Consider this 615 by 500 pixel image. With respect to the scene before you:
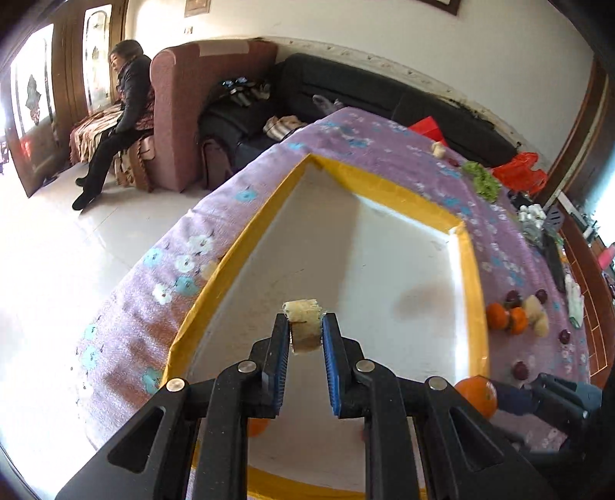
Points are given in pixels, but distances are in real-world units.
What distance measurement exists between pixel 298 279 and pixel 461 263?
197mm

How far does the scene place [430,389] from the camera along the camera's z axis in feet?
0.199

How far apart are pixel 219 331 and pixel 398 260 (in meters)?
0.194

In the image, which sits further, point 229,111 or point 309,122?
point 309,122

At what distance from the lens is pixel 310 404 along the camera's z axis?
143 mm

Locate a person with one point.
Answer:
[125, 116]

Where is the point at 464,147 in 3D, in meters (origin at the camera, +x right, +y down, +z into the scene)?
(1.029, -0.719, 1.152)

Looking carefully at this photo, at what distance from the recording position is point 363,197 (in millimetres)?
293

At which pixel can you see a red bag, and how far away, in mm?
(427,128), 913 mm

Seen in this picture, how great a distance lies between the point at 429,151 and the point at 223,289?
61.3cm

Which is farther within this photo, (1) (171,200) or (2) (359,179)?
(1) (171,200)

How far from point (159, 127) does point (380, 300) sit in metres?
1.331

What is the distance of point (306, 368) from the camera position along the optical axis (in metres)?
0.159

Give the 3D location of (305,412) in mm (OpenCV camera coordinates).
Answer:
(-1, 106, 138)

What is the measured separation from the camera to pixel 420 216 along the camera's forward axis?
284 mm

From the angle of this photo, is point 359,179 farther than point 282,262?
Yes

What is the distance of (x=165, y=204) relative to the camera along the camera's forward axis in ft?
3.997

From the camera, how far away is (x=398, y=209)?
0.948 ft

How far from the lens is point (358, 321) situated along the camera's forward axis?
19.2cm
